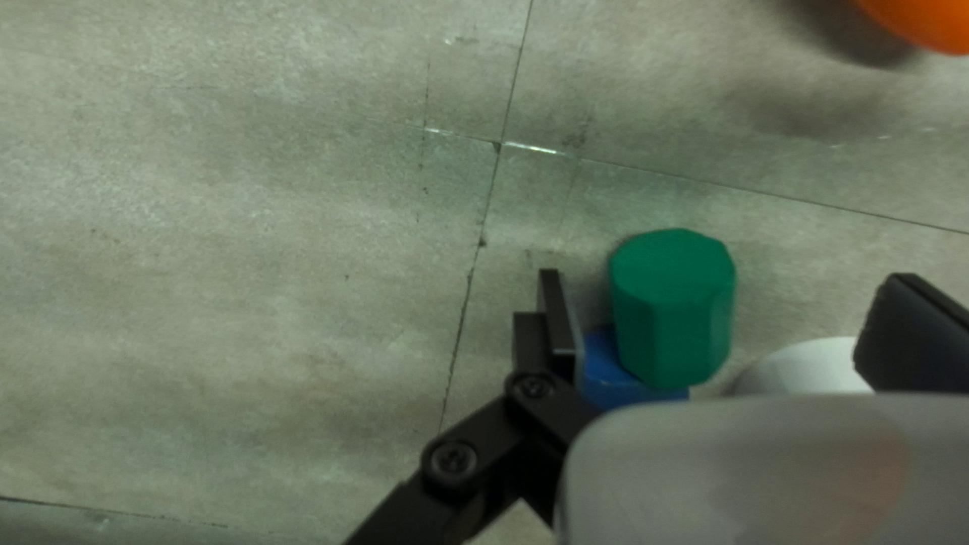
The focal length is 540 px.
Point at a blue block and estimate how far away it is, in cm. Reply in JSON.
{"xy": [610, 386], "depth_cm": 19.6}
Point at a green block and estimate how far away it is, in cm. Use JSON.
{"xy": [671, 267], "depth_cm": 17.1}
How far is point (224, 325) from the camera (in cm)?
23.2
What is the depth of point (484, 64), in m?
0.155
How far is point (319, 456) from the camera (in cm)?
29.5
